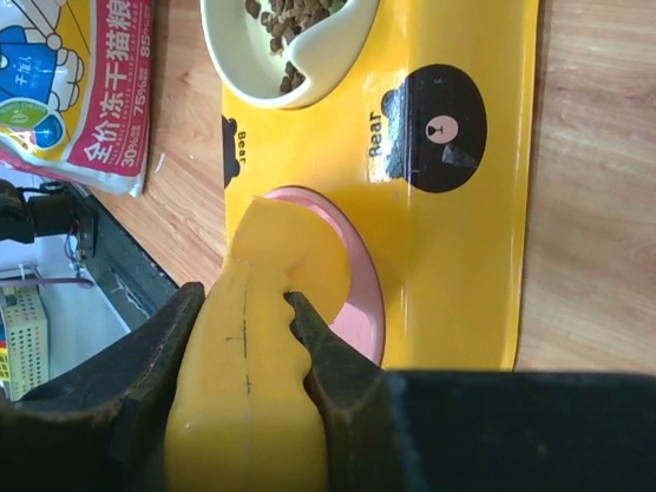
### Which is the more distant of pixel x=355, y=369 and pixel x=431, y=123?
Pixel x=431, y=123.

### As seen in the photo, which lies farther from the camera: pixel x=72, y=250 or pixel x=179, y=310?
Pixel x=72, y=250.

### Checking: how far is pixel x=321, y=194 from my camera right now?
10.3 in.

